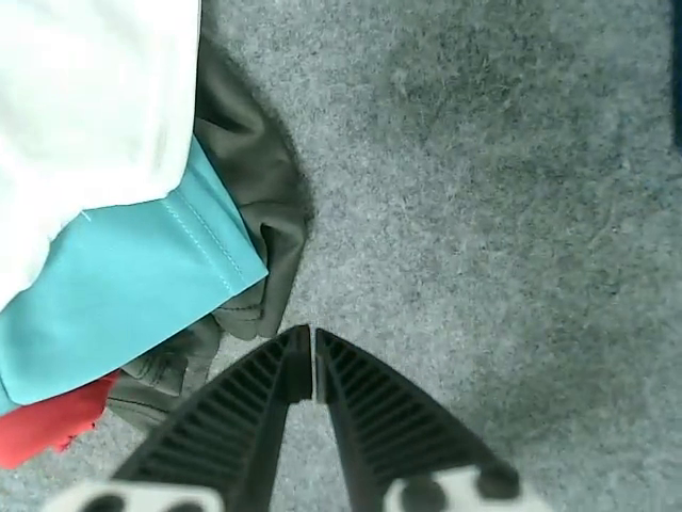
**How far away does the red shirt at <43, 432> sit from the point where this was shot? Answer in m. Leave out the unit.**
0.180

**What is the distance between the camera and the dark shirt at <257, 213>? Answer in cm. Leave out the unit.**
19.6

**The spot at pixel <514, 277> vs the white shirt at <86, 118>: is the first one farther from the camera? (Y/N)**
Y

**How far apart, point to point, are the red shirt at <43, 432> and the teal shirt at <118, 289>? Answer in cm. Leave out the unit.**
6.2

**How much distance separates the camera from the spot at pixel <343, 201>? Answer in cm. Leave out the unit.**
22.8

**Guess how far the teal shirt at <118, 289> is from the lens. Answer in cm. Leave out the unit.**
17.5

